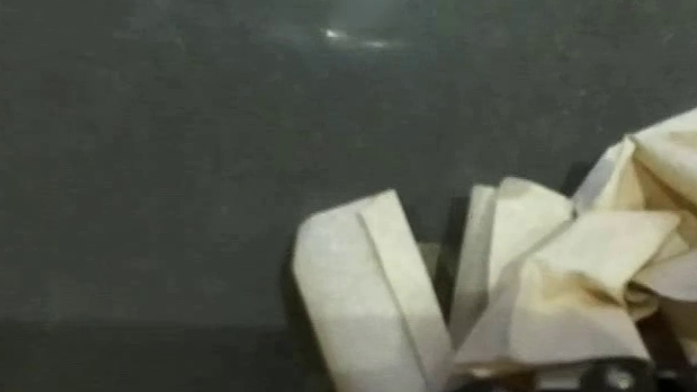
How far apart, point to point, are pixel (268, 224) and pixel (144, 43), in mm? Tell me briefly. Pixel (144, 43) lies at a distance from pixel (268, 224) of about 41 mm.
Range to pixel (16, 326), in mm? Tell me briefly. The range from the camera to pixel (16, 326) is 169 mm.
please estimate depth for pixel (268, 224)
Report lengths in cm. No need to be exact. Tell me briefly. Measured from the camera, pixel (268, 224) is 17 cm away.
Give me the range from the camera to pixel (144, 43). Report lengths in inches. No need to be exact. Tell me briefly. The distance from the camera to pixel (144, 43) is 7 in.
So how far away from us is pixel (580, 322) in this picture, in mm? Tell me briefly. From where the picture was taken, pixel (580, 322) is about 139 mm away.
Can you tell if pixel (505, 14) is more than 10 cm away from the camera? yes
